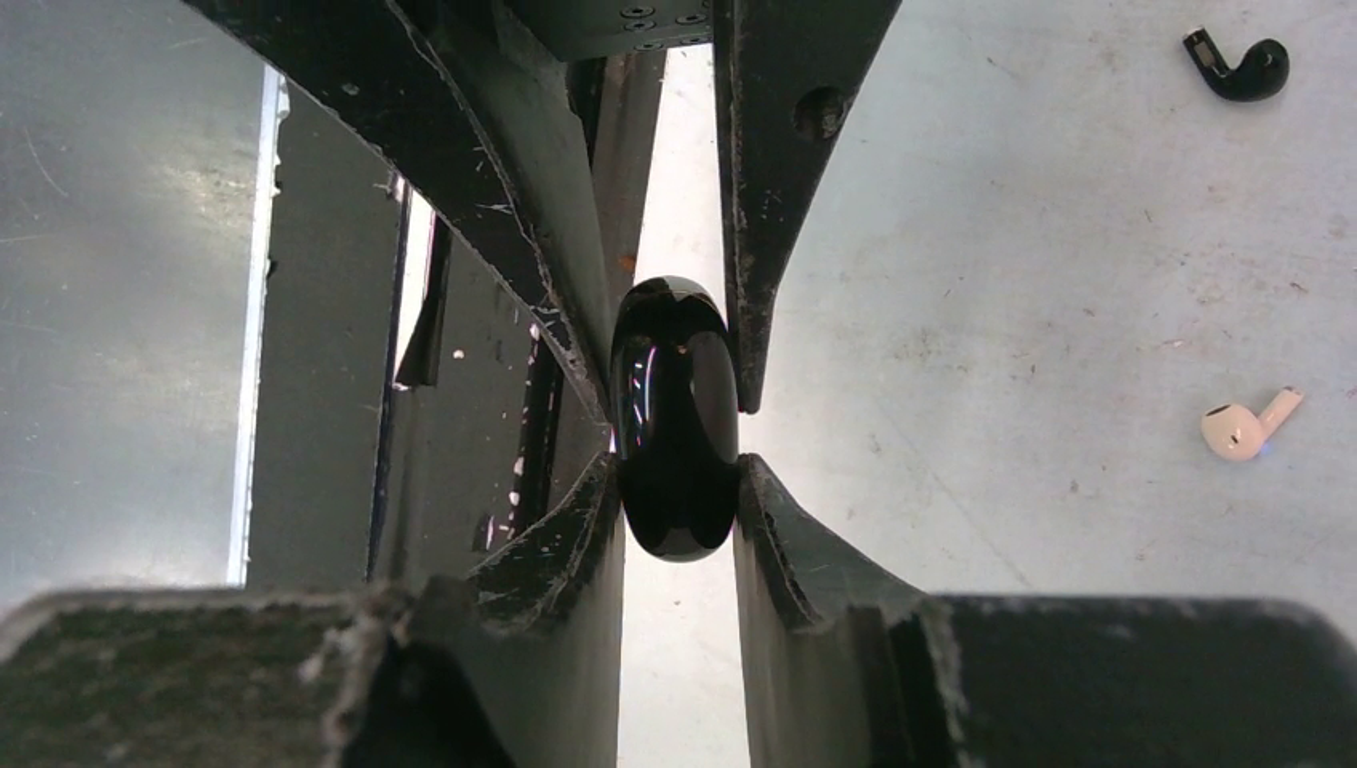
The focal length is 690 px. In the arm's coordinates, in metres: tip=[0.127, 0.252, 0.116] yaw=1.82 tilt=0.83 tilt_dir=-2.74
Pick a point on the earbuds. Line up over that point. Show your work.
Earbuds: pixel (1247, 426)
Going straight down, the gripper lands at: (680, 467)
Gap right in the picture ≈ 0.165 m
Gap up in the picture ≈ -0.002 m
Picture right, in the arm's axes = (cos(yaw), sin(yaw)) = (cos(1.82), sin(1.82)) = (-0.247, 0.969)
Picture up, in the arm's axes = (-sin(yaw), cos(yaw)) = (-0.969, -0.247)
Move = gap right × picture right + gap up × picture up = 0.165 × (-0.247, 0.969) + (-0.002) × (-0.969, -0.247) = (-0.039, 0.160) m
Goal = tip + move = (0.127, 0.252) + (-0.039, 0.160) = (0.088, 0.412) m
Distance to move = √((-0.039)² + 0.160²) = 0.165 m
Lined up to begin with (within 0.02 m)? 0.165 ≥ 0.02, so no
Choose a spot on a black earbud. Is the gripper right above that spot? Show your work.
Black earbud: pixel (1240, 68)
Going straight down, the gripper lands at: (680, 467)
Gap right in the picture ≈ 0.159 m
Gap up in the picture ≈ 0.109 m
Picture right, in the arm's axes = (cos(yaw), sin(yaw)) = (cos(1.82), sin(1.82)) = (-0.247, 0.969)
Picture up, in the arm's axes = (-sin(yaw), cos(yaw)) = (-0.969, -0.247)
Move = gap right × picture right + gap up × picture up = 0.159 × (-0.247, 0.969) + 0.109 × (-0.969, -0.247) = (-0.145, 0.127) m
Goal = tip + move = (0.127, 0.252) + (-0.145, 0.127) = (-0.018, 0.379) m
Distance to move = √((-0.145)² + 0.127²) = 0.193 m
Lined up (within 0.02 m)? 0.193 ≥ 0.02, so no
